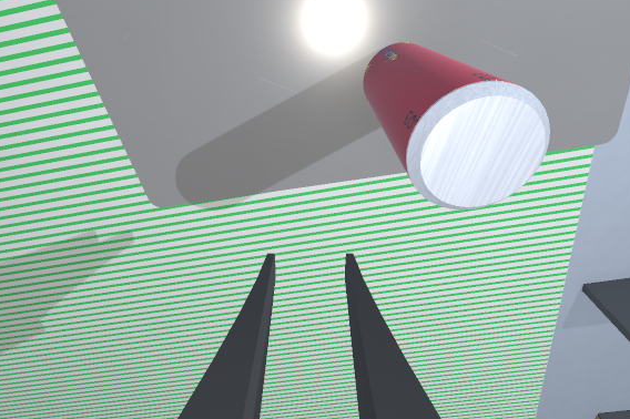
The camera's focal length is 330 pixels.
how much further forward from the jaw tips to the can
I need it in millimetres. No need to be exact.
14 mm.
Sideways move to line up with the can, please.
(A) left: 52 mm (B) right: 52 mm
(B) right: 52 mm
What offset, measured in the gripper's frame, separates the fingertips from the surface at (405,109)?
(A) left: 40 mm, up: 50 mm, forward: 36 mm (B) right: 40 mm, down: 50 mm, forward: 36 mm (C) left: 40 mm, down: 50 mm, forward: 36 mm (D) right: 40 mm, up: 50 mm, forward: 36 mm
(D) right: 40 mm, up: 50 mm, forward: 36 mm
